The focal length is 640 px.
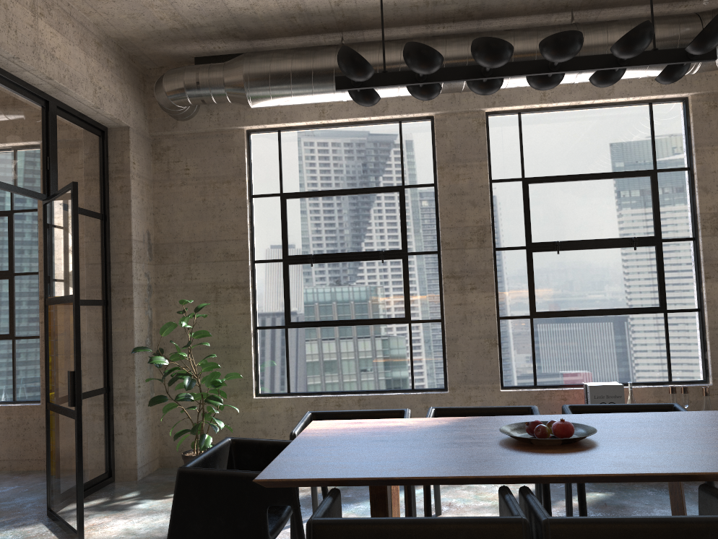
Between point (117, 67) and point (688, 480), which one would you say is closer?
point (688, 480)

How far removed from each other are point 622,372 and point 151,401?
4095 mm

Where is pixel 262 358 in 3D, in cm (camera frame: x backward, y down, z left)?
(-600, 84, 90)

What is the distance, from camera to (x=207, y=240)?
605 centimetres

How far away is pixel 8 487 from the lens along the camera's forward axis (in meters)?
5.50

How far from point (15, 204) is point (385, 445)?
5087 mm

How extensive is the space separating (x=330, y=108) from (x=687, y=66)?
3.38 metres

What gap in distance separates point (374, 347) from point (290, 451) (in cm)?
297

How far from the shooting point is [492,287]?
5.74 m

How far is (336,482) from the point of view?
2.45m

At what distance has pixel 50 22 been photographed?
15.0ft

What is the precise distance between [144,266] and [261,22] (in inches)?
94.4

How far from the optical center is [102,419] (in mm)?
5471

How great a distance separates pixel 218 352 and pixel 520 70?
395 centimetres

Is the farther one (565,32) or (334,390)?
(334,390)

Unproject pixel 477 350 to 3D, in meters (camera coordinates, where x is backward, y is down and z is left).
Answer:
(-5.72, 0.72, -1.05)

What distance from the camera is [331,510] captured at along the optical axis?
2303 millimetres

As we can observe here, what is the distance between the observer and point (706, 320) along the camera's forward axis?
219 inches

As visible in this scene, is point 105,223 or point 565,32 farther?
point 105,223

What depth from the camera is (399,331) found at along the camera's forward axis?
231 inches

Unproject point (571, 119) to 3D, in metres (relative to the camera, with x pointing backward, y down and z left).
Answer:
(-5.82, -1.36, -1.92)

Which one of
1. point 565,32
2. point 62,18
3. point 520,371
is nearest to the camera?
point 565,32

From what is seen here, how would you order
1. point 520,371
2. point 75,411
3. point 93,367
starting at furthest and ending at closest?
point 520,371 > point 93,367 > point 75,411
